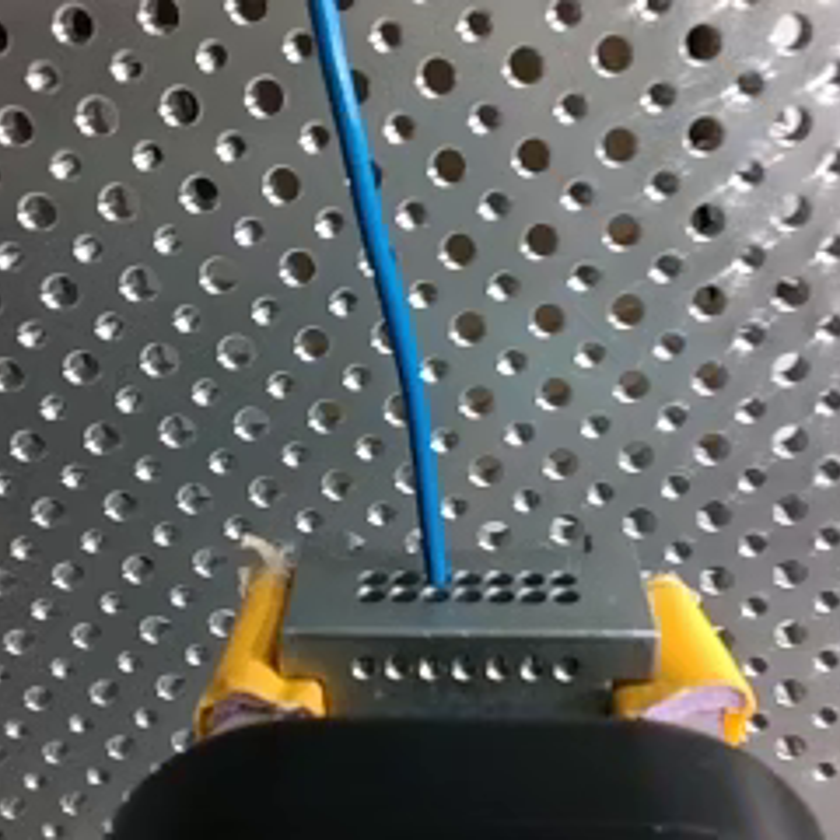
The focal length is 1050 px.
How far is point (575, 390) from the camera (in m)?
0.27
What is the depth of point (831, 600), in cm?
29.8
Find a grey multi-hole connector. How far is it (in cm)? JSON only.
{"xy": [516, 642], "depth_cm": 12.2}
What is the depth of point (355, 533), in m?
0.29
